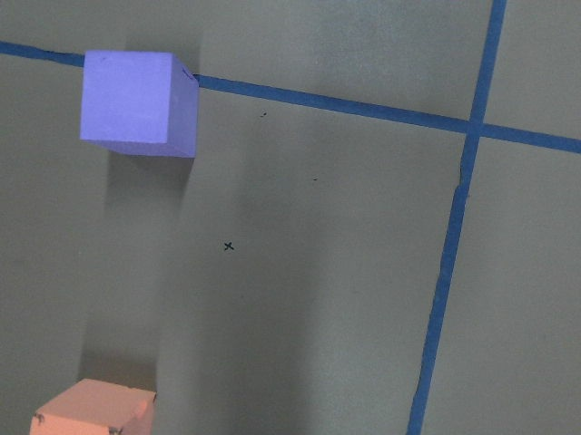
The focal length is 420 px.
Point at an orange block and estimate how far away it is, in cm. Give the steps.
Pixel: (92, 412)
Edge pixels: (42, 406), (153, 406)
Size in pixels = 153 − 42 = 111 px
Actual size ≈ 7.6 cm
Depth = focal length × actual size ÷ size in pixels = 420 × 7.6 ÷ 111 = 28.8 cm
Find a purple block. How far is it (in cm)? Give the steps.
Pixel: (137, 101)
Edge pixels: (82, 100), (197, 106)
Size in pixels = √((197 − 82)² + (106 − 100)²) = 115 px
Actual size ≈ 7.9 cm
Depth = focal length × actual size ÷ size in pixels = 420 × 7.9 ÷ 115 = 28.9 cm
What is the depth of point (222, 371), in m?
0.32
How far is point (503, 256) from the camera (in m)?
0.31
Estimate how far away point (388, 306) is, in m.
0.32
